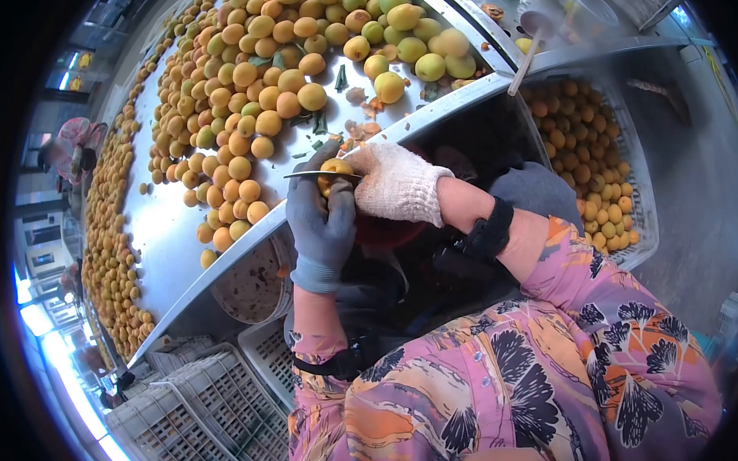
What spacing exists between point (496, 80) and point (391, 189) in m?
0.215

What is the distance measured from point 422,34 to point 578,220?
0.337 meters

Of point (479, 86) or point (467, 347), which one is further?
point (479, 86)

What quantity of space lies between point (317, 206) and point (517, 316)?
0.226 meters

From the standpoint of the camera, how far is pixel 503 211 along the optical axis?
20.0 centimetres

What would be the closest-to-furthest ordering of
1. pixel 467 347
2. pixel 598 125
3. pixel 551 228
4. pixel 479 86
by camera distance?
pixel 551 228 → pixel 467 347 → pixel 479 86 → pixel 598 125

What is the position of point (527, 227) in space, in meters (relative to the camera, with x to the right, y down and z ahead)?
(0.143, -0.004, 0.193)

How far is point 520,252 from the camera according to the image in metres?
0.196

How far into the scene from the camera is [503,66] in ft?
0.789

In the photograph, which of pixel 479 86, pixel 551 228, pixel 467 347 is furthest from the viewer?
pixel 479 86

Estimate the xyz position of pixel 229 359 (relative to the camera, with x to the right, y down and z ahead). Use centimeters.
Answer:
(-43.2, 38.1, 58.6)

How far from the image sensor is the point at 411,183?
20.7 cm

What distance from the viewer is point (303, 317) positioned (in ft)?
0.870

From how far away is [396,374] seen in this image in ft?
0.744

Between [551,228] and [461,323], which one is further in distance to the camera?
[461,323]

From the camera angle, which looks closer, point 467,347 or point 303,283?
point 467,347

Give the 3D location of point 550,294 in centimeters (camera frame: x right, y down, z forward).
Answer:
(18.1, 6.5, 19.4)

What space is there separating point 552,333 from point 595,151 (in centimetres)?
55.2

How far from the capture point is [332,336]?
0.881 feet

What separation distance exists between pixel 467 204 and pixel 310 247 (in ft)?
0.497

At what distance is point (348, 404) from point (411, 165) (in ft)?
0.806

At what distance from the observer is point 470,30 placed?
24.2 cm

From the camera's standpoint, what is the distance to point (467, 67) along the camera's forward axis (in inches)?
10.67
